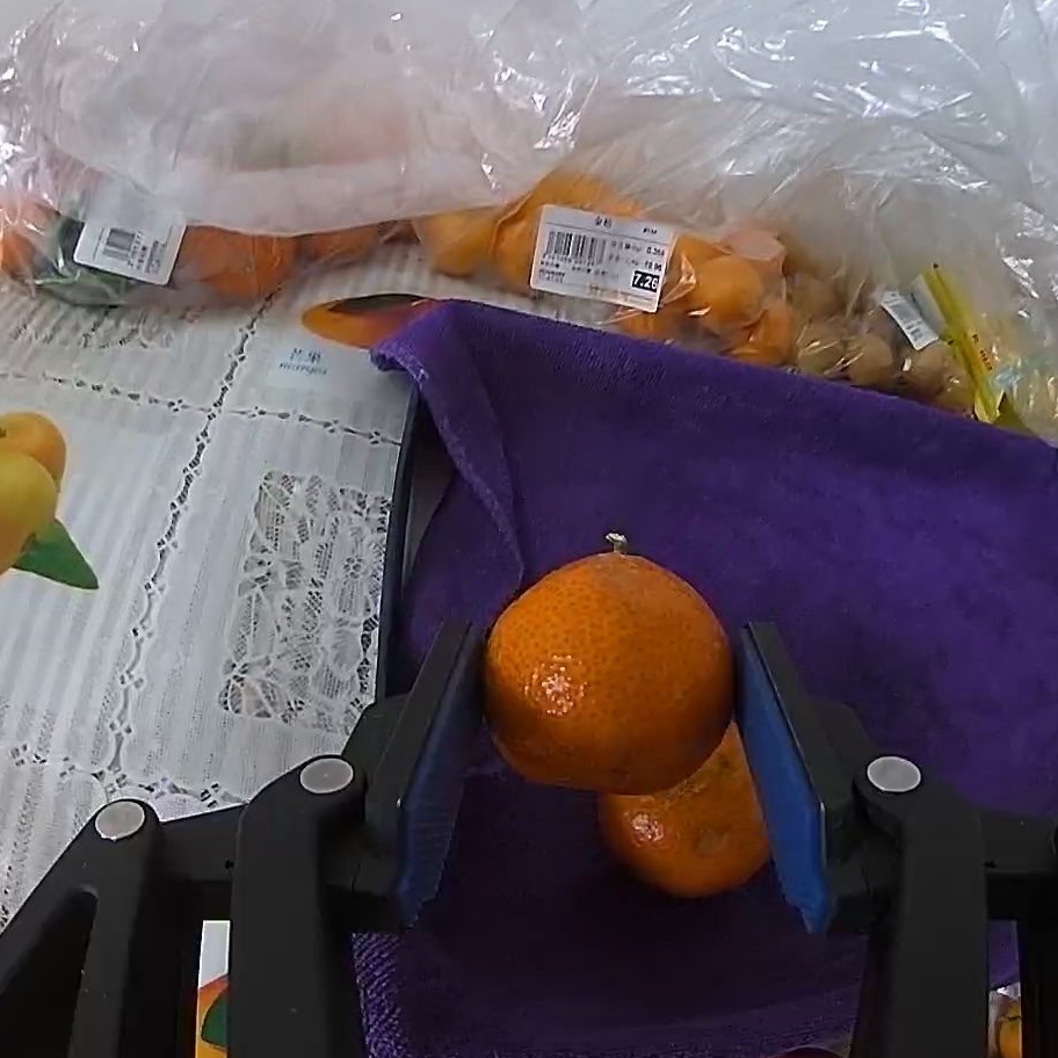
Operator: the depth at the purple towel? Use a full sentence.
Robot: The estimated depth of the purple towel from the camera is 9.9 inches.
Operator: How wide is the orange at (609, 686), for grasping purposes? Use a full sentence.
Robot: The real-world width of the orange at (609, 686) is close to 1.6 inches.
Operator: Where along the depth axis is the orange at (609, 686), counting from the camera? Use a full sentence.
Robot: The z-distance from the camera to the orange at (609, 686) is 4.0 inches.
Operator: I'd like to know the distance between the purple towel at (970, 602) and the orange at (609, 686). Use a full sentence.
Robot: The purple towel at (970, 602) and the orange at (609, 686) are 8.2 inches apart.
